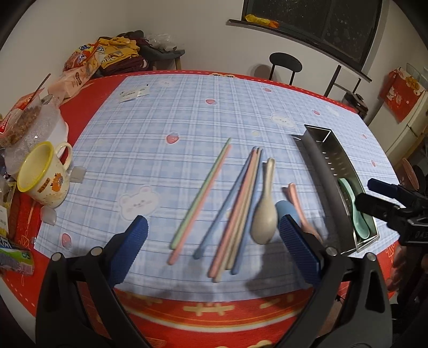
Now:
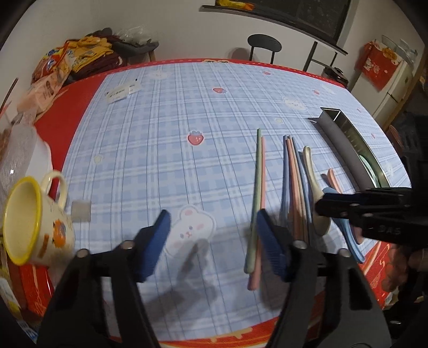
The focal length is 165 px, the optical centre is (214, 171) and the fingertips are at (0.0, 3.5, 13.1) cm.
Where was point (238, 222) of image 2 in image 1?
[178, 207]
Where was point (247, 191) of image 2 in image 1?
[195, 185]
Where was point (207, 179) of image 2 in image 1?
[168, 169]
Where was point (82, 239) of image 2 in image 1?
[72, 194]
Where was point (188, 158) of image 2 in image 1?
[160, 152]
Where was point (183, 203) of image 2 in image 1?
[144, 183]
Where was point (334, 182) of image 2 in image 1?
[293, 198]
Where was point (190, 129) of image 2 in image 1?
[171, 130]
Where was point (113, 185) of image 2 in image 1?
[104, 162]
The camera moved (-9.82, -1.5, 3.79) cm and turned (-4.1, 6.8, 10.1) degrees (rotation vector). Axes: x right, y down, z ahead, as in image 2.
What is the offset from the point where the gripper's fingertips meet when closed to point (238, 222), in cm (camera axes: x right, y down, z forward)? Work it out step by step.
Match in image 1: (178, 207)
Lens distortion: small
With the camera's turn undone = (178, 207) rotated by (4.1, -6.8, -10.1) degrees = (164, 203)
Parallax in x = 164 - 238 = -74 px
Pixels from centre = 164 - 214 = -50 px
Depth = (focal length * move right - pixels from centre * move ahead) / parallax = (165 * (-9.82) - (-50) * 3.79) / (-74) = (-1620.3 - (-189.5)) / (-74) = -1430.8 / (-74) = 19.3 cm
Right of the camera ≈ 3.0 cm
Down from the camera ≈ 6.2 cm
Offset = (right, down, depth) - fingertips = (3.0, 6.2, 19.3) - (0.0, 3.5, 13.1) = (3.0, 2.7, 6.2) cm
Would the fingertips close on that exact spot? no
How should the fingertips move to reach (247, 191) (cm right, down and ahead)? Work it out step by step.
Match in image 1: (195, 185)
Lens distortion: small
With the camera's turn undone = (195, 185) rotated by (4.1, -6.8, -10.1) degrees = (177, 178)
Parallax in x = 177 - 247 = -70 px
Pixels from centre = 177 - 214 = -37 px
Depth = (focal length * move right - pixels from centre * move ahead) / parallax = (165 * (-9.82) - (-37) * 3.79) / (-70) = (-1620.3 - (-140.23)) / (-70) = -1480.07 / (-70) = 21.1 cm
Right of the camera = (x - centre x) * depth / focal length = (247 - 214) * 21.1 / 165 = 4.2 cm
Down from the camera = (y - centre y) * depth / focal length = (191 - 171) * 21.1 / 165 = 2.6 cm
Offset = (right, down, depth) - fingertips = (4.2, 2.6, 21.1) - (0.0, 3.5, 13.1) = (4.2, -0.9, 8.0) cm
Would the fingertips close on that exact spot? no
